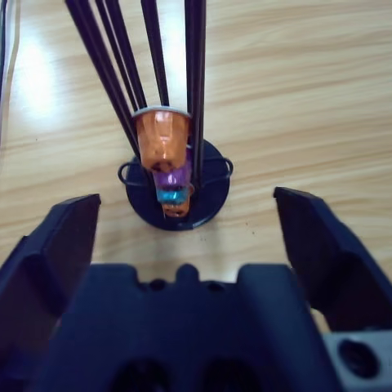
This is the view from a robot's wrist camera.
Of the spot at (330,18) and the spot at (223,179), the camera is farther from the spot at (330,18).
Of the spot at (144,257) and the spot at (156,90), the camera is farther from the spot at (156,90).
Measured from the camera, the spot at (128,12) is 13.6 inches away.
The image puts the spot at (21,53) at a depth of 12.6 inches.
